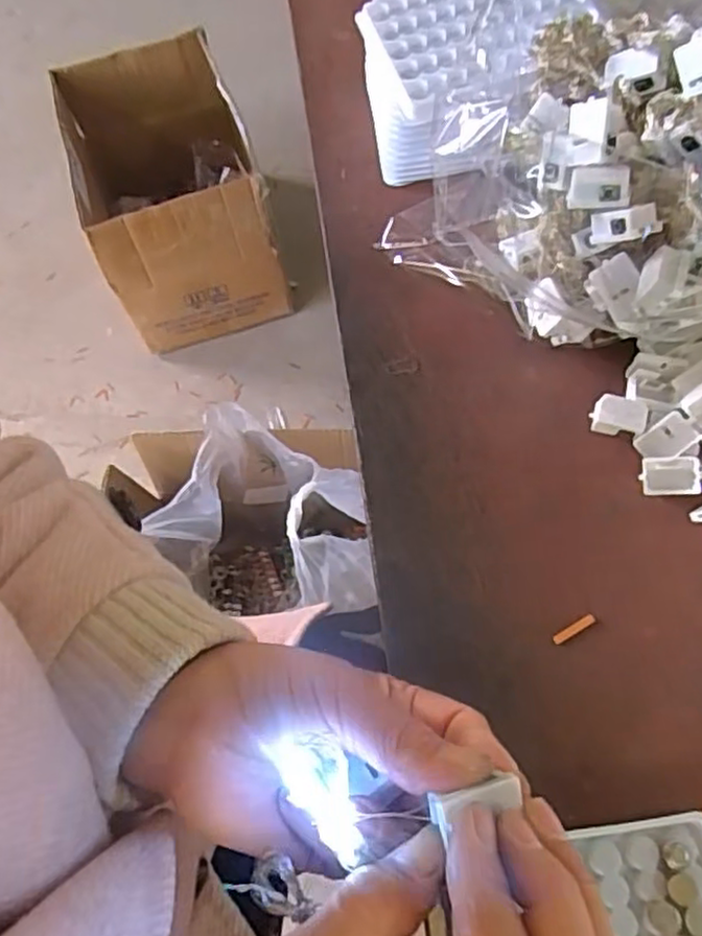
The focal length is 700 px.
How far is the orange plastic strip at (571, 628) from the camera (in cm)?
33.3
